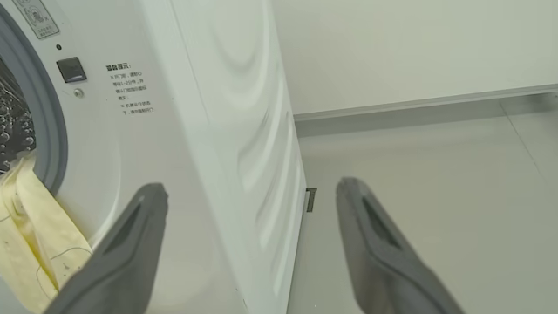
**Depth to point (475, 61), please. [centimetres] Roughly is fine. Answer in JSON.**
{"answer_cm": 98}

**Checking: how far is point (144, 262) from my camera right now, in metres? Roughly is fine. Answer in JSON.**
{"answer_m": 0.09}

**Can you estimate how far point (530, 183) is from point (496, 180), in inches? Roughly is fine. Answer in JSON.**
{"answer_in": 2}

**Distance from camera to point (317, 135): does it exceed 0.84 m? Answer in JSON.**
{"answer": true}

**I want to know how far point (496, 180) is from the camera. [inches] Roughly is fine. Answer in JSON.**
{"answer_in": 34}

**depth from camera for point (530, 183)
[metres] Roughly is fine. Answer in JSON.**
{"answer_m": 0.85}

